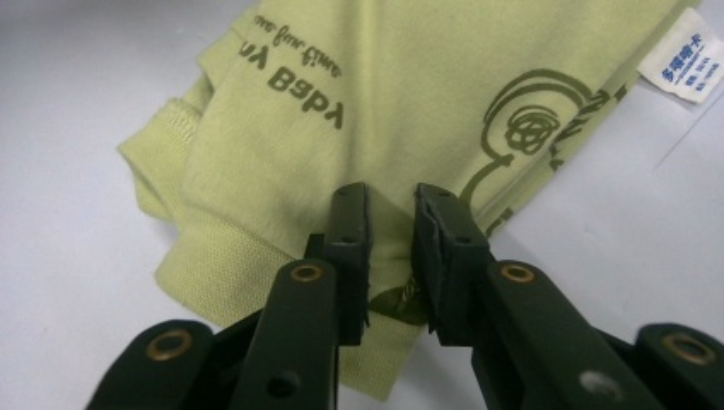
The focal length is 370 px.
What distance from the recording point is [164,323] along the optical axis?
60 millimetres

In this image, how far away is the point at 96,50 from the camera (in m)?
0.160

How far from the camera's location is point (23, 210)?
14.7 cm

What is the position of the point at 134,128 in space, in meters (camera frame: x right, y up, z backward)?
(-0.091, 0.030, -0.147)

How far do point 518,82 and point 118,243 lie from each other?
14.4 cm

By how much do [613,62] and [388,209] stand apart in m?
0.068

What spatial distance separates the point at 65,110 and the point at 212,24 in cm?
7.2

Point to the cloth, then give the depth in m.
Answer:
(385, 103), 0.098 m

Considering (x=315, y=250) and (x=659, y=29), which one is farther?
(x=659, y=29)

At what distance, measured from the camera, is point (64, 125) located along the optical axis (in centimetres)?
15.3

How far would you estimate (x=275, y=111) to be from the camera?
96mm

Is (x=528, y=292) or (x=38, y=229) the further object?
(x=38, y=229)

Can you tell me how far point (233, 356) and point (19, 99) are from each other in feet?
0.580

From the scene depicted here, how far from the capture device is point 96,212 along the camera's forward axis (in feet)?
0.463

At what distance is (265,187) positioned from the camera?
3.76 inches

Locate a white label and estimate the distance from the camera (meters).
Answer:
[688, 55], 0.115 meters

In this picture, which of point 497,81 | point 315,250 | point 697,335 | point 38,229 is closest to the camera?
point 697,335

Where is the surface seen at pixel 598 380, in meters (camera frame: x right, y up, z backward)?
(0.030, -0.022, -0.046)

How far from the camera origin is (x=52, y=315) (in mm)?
133
